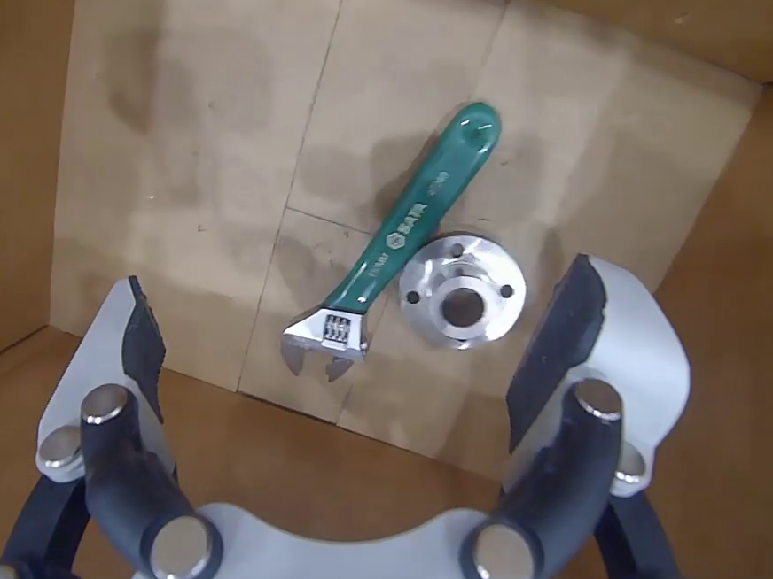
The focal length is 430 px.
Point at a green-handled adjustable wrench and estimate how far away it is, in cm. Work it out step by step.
Pixel: (334, 328)
Edges: (319, 349), (499, 122)
Apparent span = √((499 - 319)² + (349 - 122)²) = 290 px
True span ≈ 13.2 cm
Distance = focal length · true span / apparent span = 430 · 13.2 / 290 = 19.6 cm
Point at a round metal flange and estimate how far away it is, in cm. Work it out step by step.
Pixel: (460, 289)
Edges: (420, 249), (504, 334)
Apparent span = √((504 - 420)² + (334 - 249)²) = 120 px
True span ≈ 5.6 cm
Distance = focal length · true span / apparent span = 430 · 5.6 / 120 = 20.1 cm
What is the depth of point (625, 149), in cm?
17.1
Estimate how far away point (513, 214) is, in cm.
18.6
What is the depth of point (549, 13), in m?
0.159
